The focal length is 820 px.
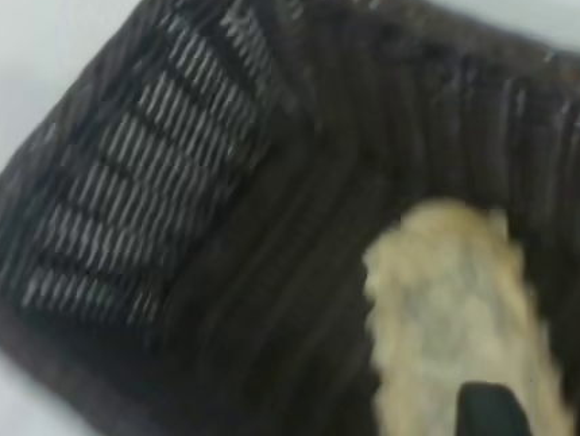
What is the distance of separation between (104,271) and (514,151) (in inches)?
6.88

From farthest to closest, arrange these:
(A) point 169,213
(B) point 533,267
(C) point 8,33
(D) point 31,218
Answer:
(C) point 8,33 → (A) point 169,213 → (B) point 533,267 → (D) point 31,218

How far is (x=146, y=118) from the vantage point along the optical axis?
331 millimetres

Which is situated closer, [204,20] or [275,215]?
[204,20]

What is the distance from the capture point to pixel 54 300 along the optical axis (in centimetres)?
32.8

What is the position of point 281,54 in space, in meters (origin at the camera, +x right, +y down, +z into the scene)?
(-0.004, -0.069, 0.347)

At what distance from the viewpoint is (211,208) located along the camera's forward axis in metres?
0.39

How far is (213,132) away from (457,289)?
0.425 ft

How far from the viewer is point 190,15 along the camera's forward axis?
0.32 m

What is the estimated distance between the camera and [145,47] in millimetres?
314

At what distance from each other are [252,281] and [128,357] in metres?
0.07

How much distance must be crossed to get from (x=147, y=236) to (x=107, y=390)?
0.352ft

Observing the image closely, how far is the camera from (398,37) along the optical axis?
284mm

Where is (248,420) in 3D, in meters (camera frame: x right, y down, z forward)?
(-0.017, 0.086, 0.346)

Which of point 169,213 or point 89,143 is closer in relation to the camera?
point 89,143

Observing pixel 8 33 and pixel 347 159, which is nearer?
pixel 347 159

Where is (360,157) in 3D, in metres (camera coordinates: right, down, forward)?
(0.033, -0.028, 0.381)

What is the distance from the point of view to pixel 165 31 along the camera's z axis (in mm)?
315

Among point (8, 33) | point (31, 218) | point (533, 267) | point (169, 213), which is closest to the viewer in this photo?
point (31, 218)

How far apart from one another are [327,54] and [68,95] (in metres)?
0.10

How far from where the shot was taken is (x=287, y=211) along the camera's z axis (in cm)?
38.4

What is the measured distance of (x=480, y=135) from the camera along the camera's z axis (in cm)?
30.7

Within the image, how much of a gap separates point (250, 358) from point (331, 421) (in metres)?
0.05
